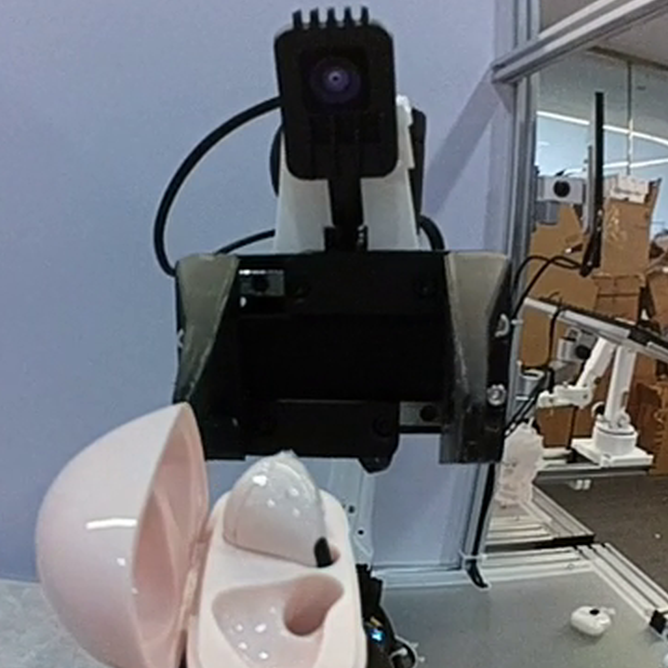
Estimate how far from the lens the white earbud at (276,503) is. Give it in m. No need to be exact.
It's about 0.08 m away.
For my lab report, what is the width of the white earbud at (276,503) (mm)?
roughly 14 mm
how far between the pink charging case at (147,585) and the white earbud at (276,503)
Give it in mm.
About 23 mm, straight-line.
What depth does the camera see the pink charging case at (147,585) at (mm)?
About 65 mm from the camera.
